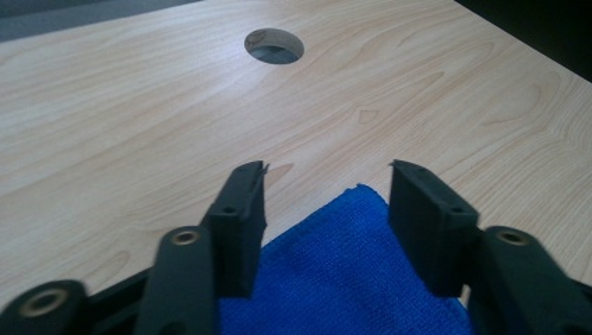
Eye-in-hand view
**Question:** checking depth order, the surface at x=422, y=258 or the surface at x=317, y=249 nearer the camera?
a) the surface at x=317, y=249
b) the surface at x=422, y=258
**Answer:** b) the surface at x=422, y=258

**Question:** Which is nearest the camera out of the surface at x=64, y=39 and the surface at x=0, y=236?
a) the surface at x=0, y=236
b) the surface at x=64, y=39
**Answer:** a) the surface at x=0, y=236

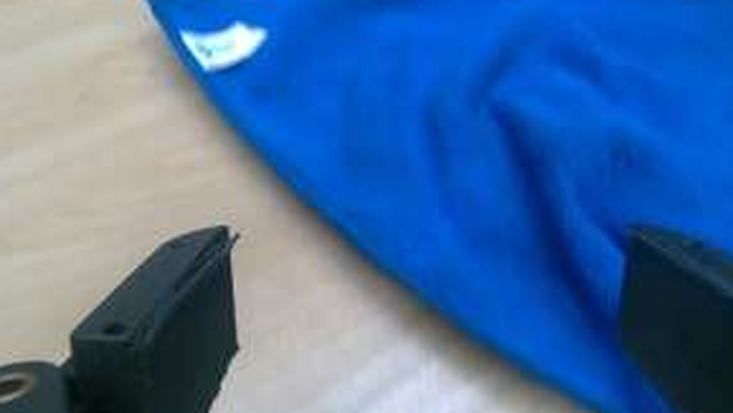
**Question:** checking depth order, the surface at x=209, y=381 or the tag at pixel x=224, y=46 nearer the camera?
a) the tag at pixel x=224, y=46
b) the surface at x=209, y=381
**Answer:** b) the surface at x=209, y=381

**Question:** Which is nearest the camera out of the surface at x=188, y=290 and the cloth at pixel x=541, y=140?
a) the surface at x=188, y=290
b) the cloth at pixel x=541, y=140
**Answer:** a) the surface at x=188, y=290

